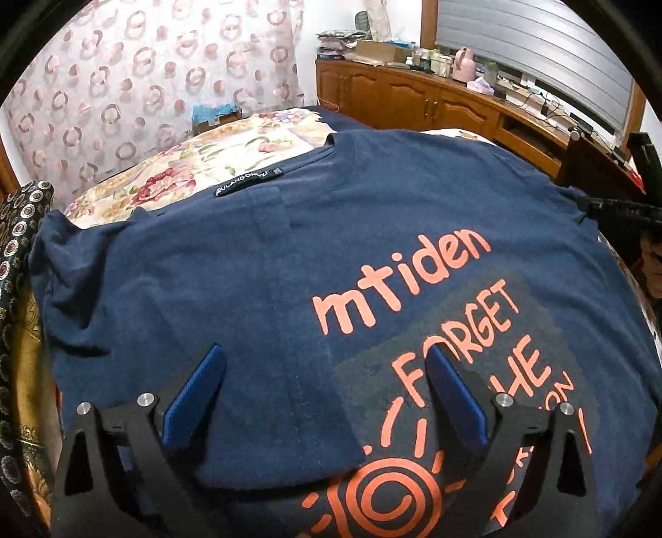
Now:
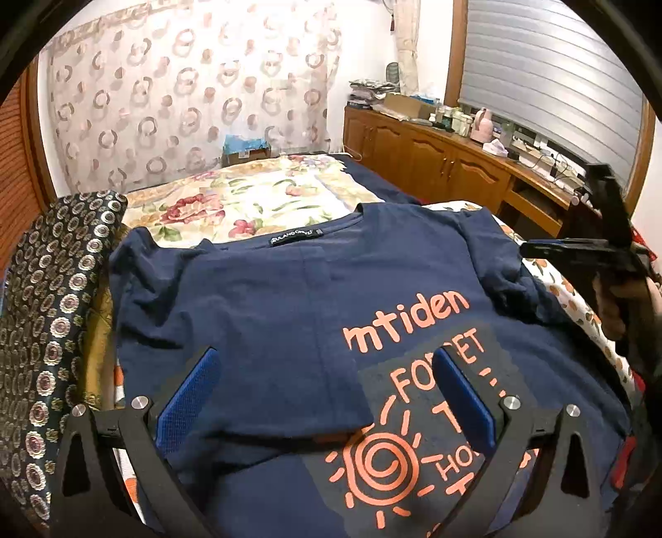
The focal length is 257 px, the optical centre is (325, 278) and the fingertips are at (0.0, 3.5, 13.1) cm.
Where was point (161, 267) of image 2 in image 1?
[79, 254]
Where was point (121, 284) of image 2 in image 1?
[43, 285]
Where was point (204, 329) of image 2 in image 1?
[128, 325]
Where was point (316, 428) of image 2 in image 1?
[277, 464]
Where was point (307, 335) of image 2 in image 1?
[260, 314]
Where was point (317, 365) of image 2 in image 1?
[275, 360]
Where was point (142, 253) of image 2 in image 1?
[54, 241]
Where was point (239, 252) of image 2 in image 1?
[175, 213]
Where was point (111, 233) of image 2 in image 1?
[30, 228]
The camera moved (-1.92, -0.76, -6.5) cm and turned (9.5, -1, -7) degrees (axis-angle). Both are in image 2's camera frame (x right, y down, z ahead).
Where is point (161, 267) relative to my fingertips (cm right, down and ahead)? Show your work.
In image 1: (79, 254)
Lens distortion: too large to triangulate
Depth by eye ≈ 16.9 cm
Right of the camera ≈ -12.7 cm
Down from the camera ≈ -0.9 cm
Offset = (right, down, depth) - fingertips = (-12.7, -0.9, 16.9) - (0.0, 3.5, 13.1) = (-12.7, -4.4, 3.8) cm
Between the fingers? no
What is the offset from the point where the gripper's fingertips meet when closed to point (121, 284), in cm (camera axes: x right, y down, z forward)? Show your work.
In image 1: (43, 285)
Lens distortion: too large to triangulate
Depth by eye ≈ 15.2 cm
Right of the camera ≈ -15.8 cm
Down from the camera ≈ 0.4 cm
Offset = (right, down, depth) - fingertips = (-15.8, 0.4, 15.2) - (0.0, 3.5, 13.1) = (-15.8, -3.1, 2.1) cm
Between the fingers? no
